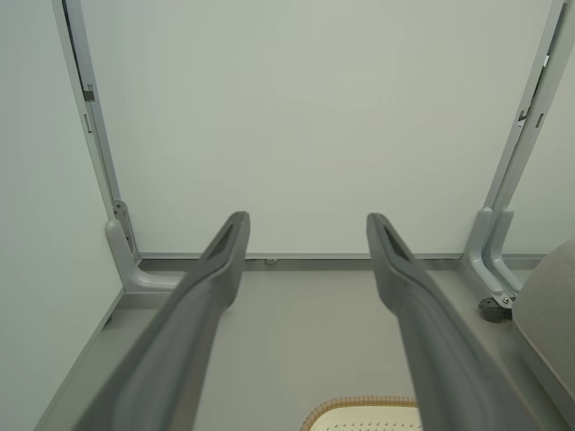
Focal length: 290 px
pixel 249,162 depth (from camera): 68.9 centimetres
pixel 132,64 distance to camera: 57.6 centimetres
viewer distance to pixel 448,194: 75.5 centimetres
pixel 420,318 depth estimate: 6.7 centimetres
